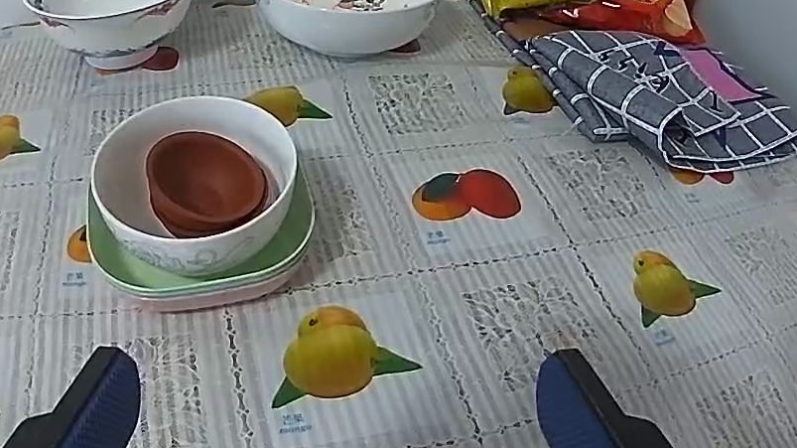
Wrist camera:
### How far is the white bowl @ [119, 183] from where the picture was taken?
350mm.

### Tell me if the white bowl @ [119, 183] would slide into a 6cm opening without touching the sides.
No.

